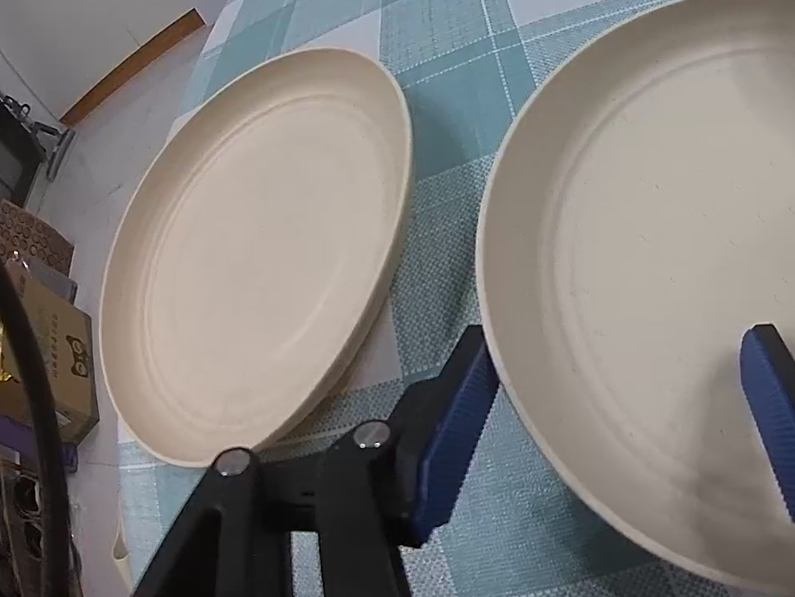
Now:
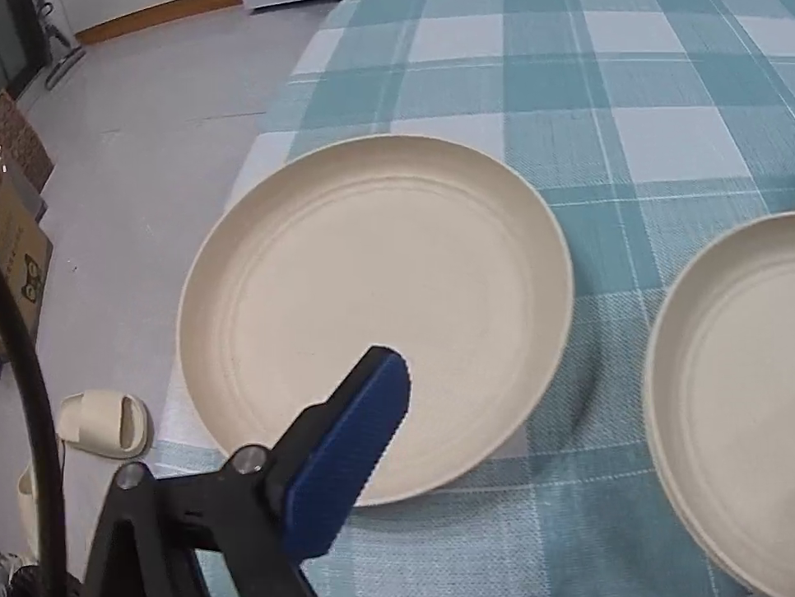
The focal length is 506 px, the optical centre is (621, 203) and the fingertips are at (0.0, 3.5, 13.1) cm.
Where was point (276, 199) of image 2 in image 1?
[173, 172]
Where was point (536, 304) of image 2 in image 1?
[395, 188]
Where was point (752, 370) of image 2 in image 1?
[666, 208]
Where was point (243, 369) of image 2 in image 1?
[160, 353]
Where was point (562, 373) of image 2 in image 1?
[433, 264]
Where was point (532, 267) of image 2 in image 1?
[391, 149]
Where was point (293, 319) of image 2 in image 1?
[196, 285]
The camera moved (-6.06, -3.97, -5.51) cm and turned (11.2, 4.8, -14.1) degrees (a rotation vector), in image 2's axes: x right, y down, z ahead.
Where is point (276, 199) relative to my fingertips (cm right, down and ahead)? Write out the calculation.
Same point in image 1: (173, 172)
Lens distortion: too large to triangulate
Depth ≈ 23.4 cm
Right of the camera ≈ -19.1 cm
Down from the camera ≈ -0.2 cm
From the fingertips = (right, down, depth) - fingertips = (-19.1, -0.2, 23.4) - (0.0, 3.5, 13.1) = (-19.1, -3.7, 10.3) cm
Would the fingertips close on that exact spot? no
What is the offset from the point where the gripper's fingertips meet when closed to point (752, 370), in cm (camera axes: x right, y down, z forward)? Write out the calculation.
Same point in image 1: (666, 208)
Lens distortion: small
Corrected for the turn = (666, 208) rotated by (-11.2, -4.8, 14.1) degrees = (609, 313)
Parallax in x = 609 - 752 = -143 px
Pixels from centre = 609 - 621 = -12 px
Depth = (focal length × move right - pixels from centre × move ahead) / parallax = (506 × (-6.06) - (-12) × (-5.51)) / (-143) = (-3066.36 - 66.12) / (-143) = -3132.48 / (-143) = 21.9 cm
Right of the camera ≈ 6.1 cm
Down from the camera ≈ 7.8 cm
From the fingertips = (right, down, depth) - fingertips = (6.1, 7.8, 21.9) - (0.0, 3.5, 13.1) = (6.1, 4.3, 8.8) cm
Would the fingertips close on that exact spot? no
